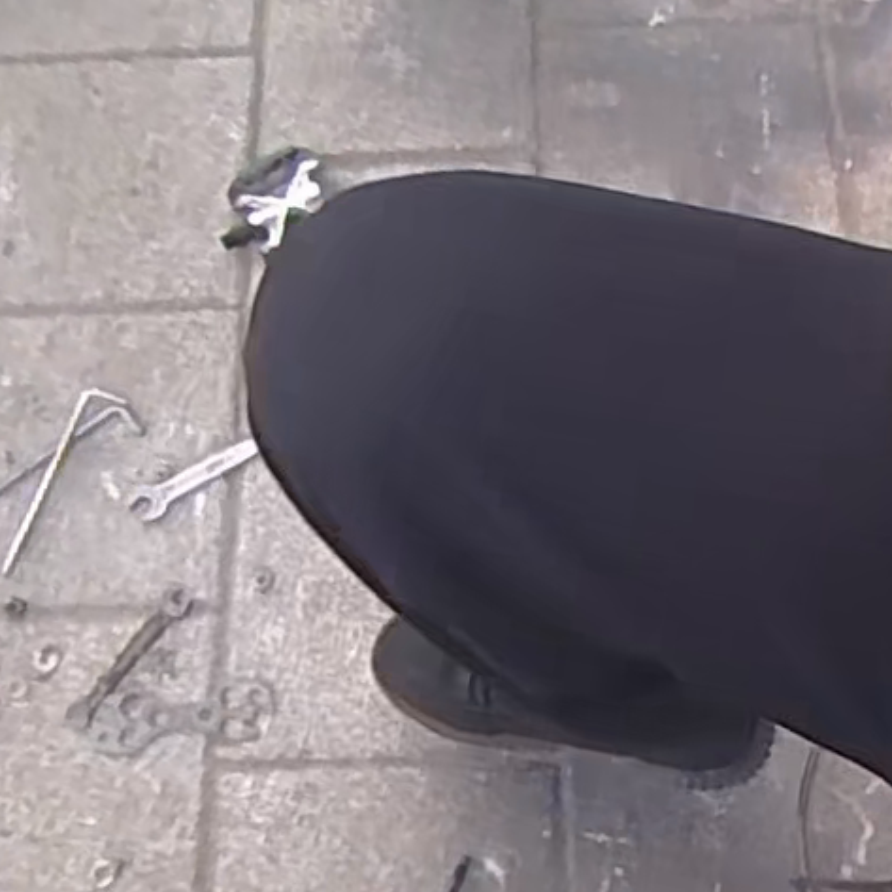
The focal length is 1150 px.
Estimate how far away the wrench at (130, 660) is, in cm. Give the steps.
Edge pixels: (188, 593), (70, 723)
Physical span across the line of sight ≈ 12.9 cm
Apparent span = sqrt((188 - 70)^2 + (723 - 593)^2) = 176 px
Distance from the camera = focal length * physical span / apparent span = 1150 * 12.9 / 176 = 84.3 cm
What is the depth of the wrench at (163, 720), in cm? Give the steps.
Edge pixels: (83, 723), (272, 716)
Physical span across the line of sight ≈ 13.7 cm
Apparent span = sqrt((272 - 83)^2 + (723 - 716)^2) = 189 px
Distance from the camera = focal length * physical span / apparent span = 1150 * 13.7 / 189 = 83.4 cm
